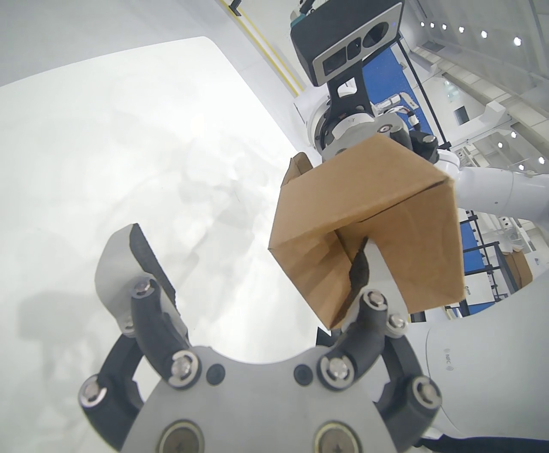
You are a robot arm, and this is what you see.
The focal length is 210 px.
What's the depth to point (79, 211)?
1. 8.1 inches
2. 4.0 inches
1.
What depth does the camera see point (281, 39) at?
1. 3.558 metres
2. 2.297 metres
2.
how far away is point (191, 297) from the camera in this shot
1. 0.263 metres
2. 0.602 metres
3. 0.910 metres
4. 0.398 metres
1.
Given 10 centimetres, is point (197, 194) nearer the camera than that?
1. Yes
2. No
2.
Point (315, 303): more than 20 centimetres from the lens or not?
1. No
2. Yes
1.
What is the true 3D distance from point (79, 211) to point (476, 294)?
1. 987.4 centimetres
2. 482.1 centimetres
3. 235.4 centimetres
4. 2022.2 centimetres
2.
